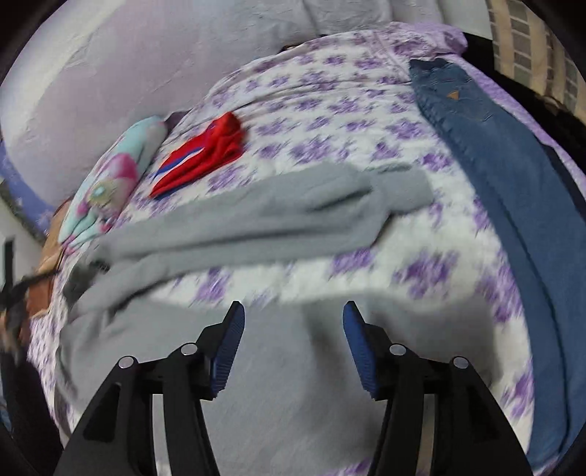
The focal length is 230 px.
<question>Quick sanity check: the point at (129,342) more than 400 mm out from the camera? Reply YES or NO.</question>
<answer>NO.</answer>
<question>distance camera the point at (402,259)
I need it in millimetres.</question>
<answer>Around 180 mm.</answer>
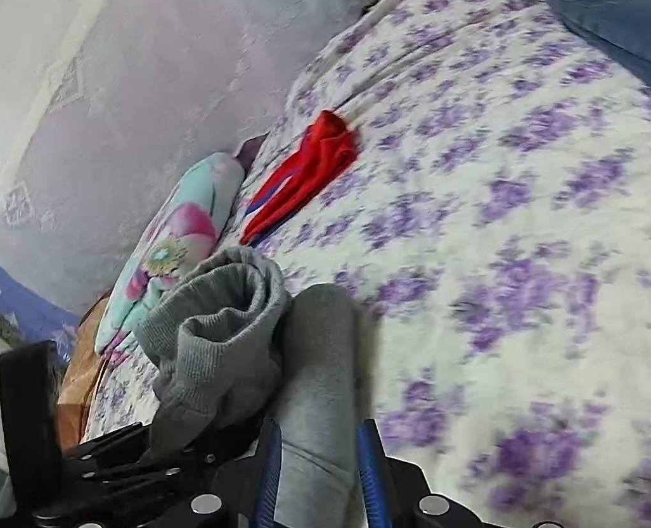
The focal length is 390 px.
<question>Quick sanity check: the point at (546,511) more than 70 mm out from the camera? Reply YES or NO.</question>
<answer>YES.</answer>
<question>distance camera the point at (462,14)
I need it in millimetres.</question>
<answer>Around 539 mm.</answer>
